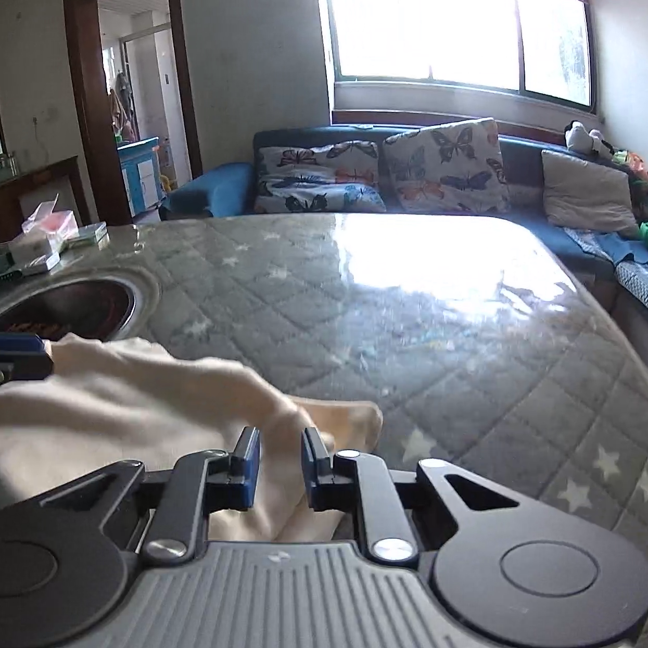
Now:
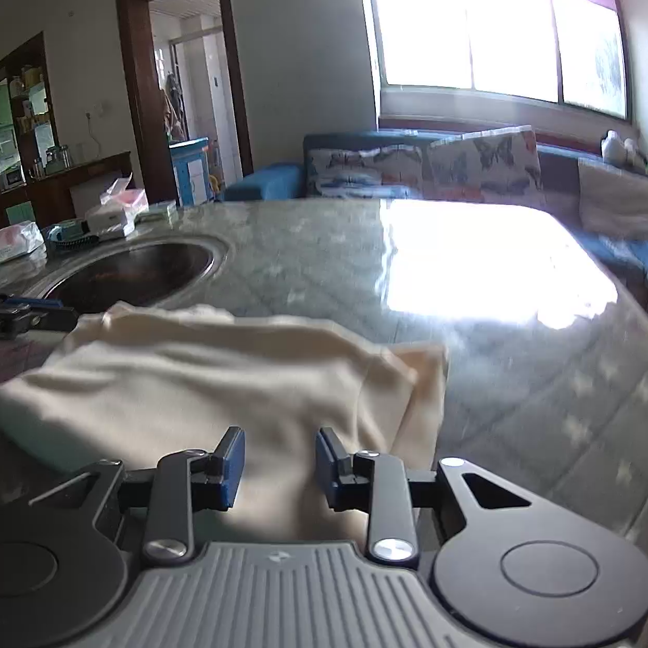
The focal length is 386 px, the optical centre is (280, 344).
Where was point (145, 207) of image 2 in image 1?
[74, 231]
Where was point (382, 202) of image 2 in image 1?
[335, 218]
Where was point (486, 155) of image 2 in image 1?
[445, 148]
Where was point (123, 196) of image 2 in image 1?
[48, 222]
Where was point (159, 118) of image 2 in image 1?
[107, 120]
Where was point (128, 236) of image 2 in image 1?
[52, 270]
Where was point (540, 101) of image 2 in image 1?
[501, 89]
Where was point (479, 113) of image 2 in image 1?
[438, 104]
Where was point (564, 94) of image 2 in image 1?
[526, 83]
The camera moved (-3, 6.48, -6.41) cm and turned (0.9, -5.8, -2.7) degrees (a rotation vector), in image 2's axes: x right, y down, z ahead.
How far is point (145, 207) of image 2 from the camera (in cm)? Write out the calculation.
In image 1: (74, 231)
Lens distortion: too large to triangulate
Depth by eye ≈ 71.0 cm
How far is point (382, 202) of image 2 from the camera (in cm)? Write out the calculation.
In image 1: (335, 218)
Lens distortion: too large to triangulate
Depth by eye ≈ 60.5 cm
